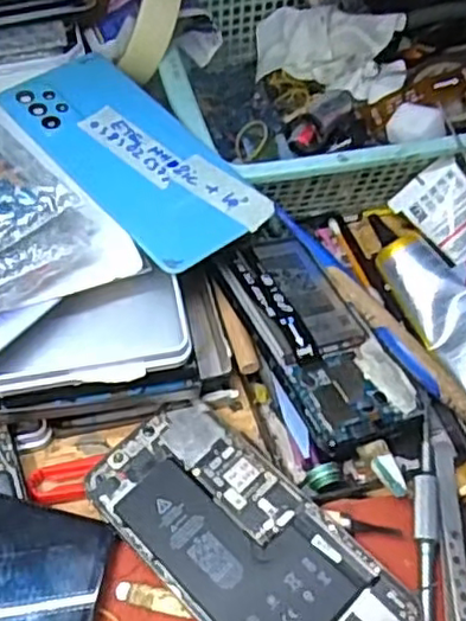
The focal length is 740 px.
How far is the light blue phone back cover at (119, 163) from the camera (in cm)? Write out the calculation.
Edges: (50, 70), (227, 245)
Real size ≈ 13.4 cm
Size in pixels = √((227 - 50)² + (245 - 70)²) = 249 px
Depth = focal length · real size / size in pixels = 740 · 13.4 / 249 = 39.8 cm
